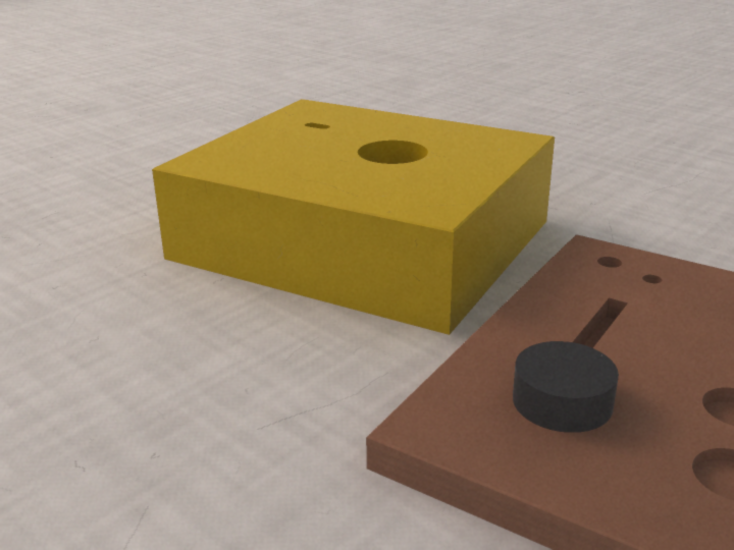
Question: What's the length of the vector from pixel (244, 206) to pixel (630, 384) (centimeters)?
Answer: 13 centimetres.

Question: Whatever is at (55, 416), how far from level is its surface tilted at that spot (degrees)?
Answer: 0 degrees.

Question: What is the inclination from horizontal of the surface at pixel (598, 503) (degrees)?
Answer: 0 degrees.

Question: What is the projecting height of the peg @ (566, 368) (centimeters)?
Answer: 1 centimetre.

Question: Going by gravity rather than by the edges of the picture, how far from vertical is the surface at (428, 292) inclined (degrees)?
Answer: 0 degrees.

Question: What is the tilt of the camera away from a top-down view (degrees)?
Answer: 62 degrees.

